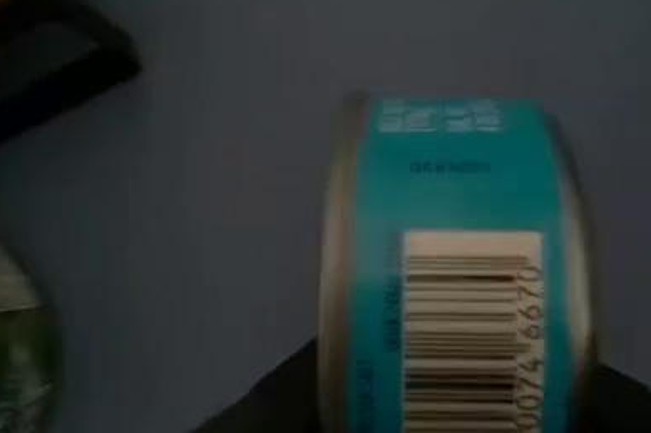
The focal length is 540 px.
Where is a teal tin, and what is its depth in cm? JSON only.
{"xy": [456, 283], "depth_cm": 6.8}
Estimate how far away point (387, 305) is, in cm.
6.8
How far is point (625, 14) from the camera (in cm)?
15.4
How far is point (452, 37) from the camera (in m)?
0.157
